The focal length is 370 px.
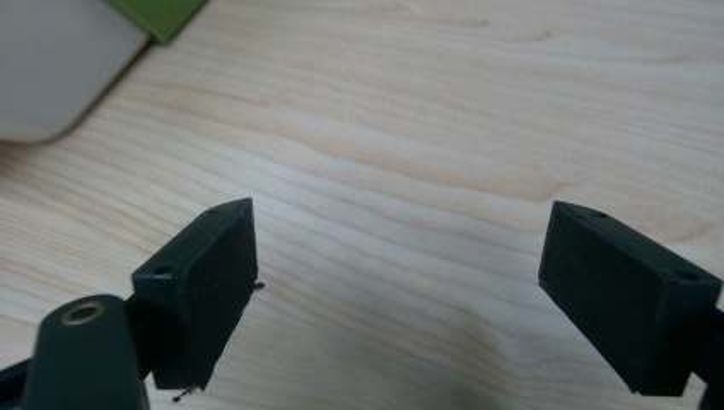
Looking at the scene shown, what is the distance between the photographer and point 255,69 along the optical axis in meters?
0.187

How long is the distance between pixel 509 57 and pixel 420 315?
5.51 inches

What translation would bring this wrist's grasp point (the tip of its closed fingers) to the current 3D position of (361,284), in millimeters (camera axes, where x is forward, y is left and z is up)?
(16, 9, -21)

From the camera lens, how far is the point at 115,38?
0.572 feet

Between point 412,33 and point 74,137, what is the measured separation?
0.172 metres

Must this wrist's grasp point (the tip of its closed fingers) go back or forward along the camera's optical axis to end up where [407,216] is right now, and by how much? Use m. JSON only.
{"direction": "forward", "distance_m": 0.029}

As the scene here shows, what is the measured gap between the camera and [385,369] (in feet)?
0.373

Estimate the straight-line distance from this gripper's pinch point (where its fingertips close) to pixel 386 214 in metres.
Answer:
0.030

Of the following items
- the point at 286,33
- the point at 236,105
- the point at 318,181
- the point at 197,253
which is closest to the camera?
the point at 197,253

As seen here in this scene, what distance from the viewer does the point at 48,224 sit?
143 mm

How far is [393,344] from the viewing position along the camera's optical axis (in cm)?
11.8

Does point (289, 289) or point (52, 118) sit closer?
point (289, 289)

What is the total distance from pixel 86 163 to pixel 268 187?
8.3 cm

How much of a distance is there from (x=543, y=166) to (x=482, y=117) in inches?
1.36

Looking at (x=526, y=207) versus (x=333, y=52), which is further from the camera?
(x=333, y=52)

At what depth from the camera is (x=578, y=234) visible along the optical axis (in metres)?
0.081

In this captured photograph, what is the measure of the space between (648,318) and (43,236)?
0.188 metres

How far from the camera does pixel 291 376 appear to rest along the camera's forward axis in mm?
114

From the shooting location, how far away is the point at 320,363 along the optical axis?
11.5cm

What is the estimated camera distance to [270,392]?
0.111 meters

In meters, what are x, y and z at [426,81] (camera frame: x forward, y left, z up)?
(0.179, -0.031, 0.060)

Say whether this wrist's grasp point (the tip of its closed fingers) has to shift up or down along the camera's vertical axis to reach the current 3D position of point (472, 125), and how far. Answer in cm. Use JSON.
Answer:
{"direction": "up", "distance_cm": 4.1}

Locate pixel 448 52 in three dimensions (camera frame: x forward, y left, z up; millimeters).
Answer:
(190, -45, 78)

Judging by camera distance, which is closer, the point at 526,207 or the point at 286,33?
the point at 526,207

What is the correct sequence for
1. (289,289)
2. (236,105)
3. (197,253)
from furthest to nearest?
(236,105) > (289,289) > (197,253)

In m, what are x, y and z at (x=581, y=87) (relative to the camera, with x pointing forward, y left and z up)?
(0.174, -0.104, 0.055)

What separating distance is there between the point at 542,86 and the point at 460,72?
39 mm
